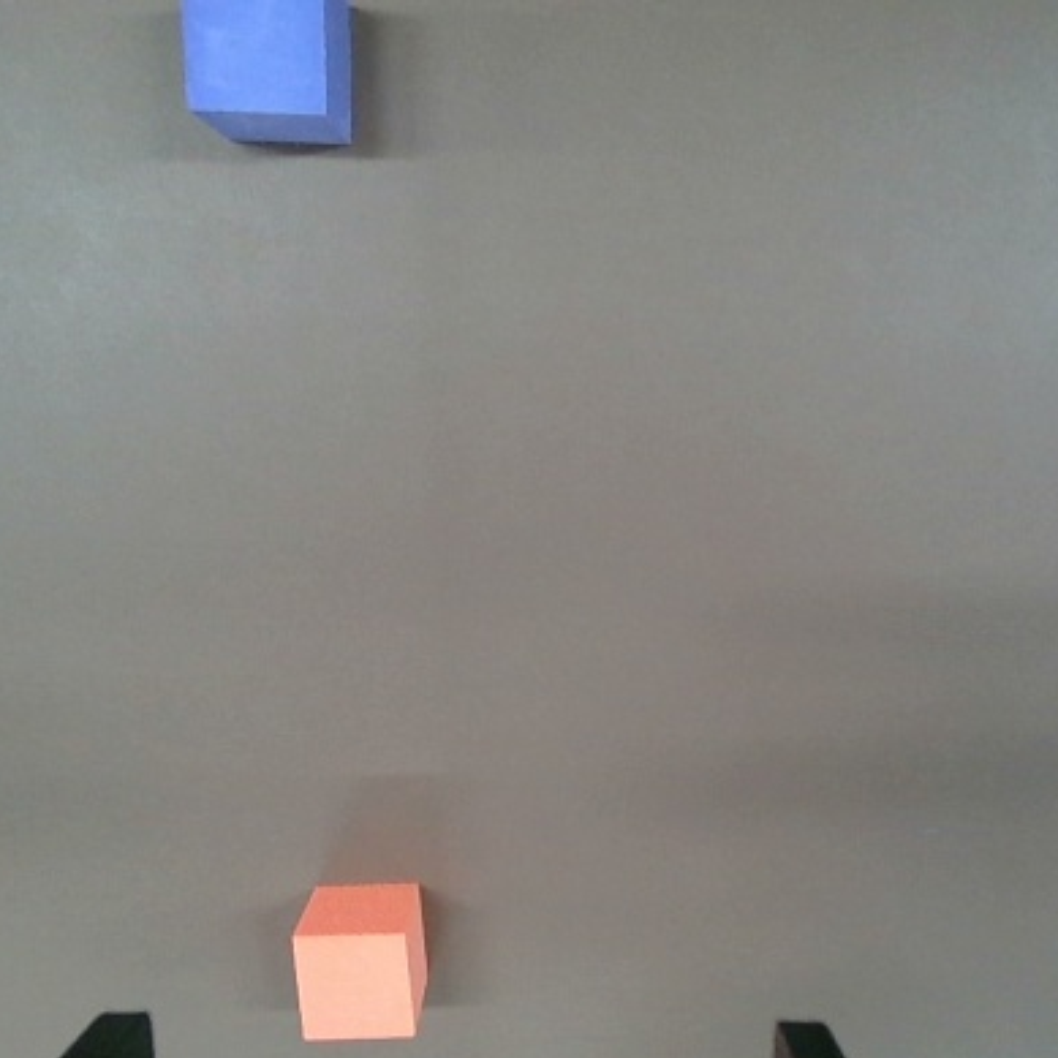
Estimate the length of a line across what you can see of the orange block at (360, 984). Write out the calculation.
Physical span ~ 8.5 cm
Edge pixels: (357, 883), (363, 1041)
Apparent span = sqrt((363 - 357)**2 + (1041 - 883)**2) = 158 px
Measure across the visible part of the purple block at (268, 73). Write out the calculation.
Physical span ~ 7.1 cm
Edge pixels: (186, 73), (352, 73)
Apparent span = 352 - 186 = 166 px
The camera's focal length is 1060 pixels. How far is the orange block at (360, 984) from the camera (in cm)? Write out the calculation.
Distance from the camera = focal length * physical span / apparent span = 1060 * 8.5 / 158 = 57.0 cm
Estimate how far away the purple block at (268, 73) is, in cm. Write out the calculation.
Distance from the camera = focal length * physical span / apparent span = 1060 * 7.1 / 166 = 45.3 cm
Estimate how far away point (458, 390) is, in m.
0.53
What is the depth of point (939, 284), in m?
0.52
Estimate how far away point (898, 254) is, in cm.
51.7
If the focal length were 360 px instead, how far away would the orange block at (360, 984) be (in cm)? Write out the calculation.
Distance from the camera = focal length * physical span / apparent span = 360 * 8.5 / 158 = 19.4 cm
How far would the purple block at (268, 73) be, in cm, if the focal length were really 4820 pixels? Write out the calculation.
Distance from the camera = focal length * physical span / apparent span = 4820 * 7.1 / 166 = 206.2 cm
